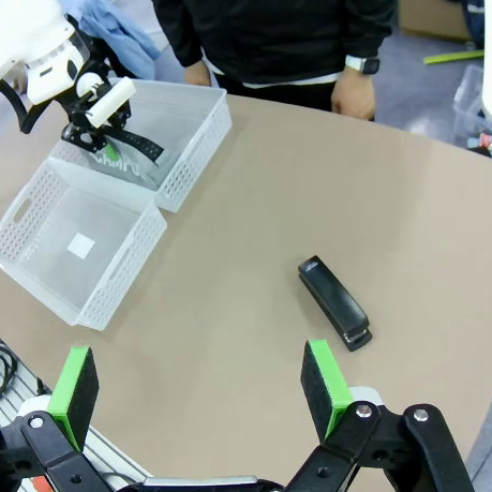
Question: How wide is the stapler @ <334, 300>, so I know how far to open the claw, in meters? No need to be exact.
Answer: 0.04

